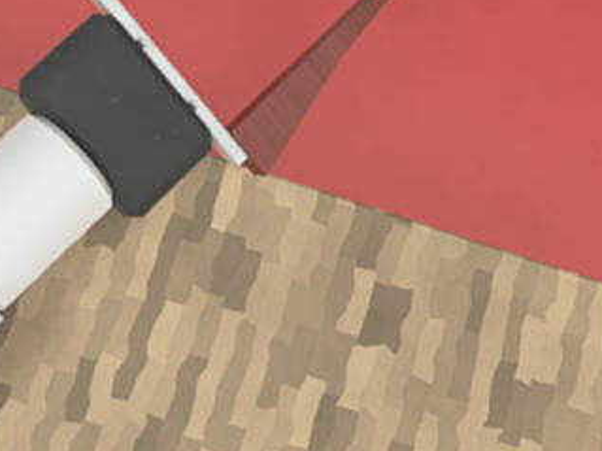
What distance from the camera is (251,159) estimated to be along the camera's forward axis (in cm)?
44.2

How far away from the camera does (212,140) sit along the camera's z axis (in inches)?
17.34

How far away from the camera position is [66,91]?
15.62 inches

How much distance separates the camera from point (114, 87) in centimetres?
40.6

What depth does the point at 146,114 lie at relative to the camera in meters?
0.413

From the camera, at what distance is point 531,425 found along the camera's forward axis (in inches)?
22.53
